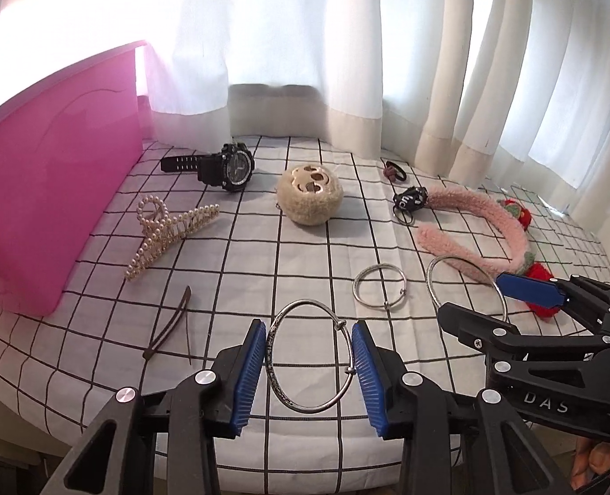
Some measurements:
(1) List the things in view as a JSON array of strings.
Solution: ["pink plastic bin", "wristwatch", "pearl hair claw", "thin brown hair accessory", "fluffy round object with a face", "silver bangles", "hair ties", "fuzzy pink headband", "grid-patterned tablecloth", "white curtain", "grippers"]
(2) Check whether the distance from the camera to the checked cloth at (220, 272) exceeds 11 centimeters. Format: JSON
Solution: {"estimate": true}
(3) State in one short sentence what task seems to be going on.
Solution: A gripper seems to be picking up a silver bangle from a table of accessories.
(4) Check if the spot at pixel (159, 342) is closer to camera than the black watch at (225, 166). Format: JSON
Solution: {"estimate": true}
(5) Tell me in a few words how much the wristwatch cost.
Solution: Can't tell from the photo.
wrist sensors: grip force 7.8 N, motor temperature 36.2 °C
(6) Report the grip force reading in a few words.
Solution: 7.8 N
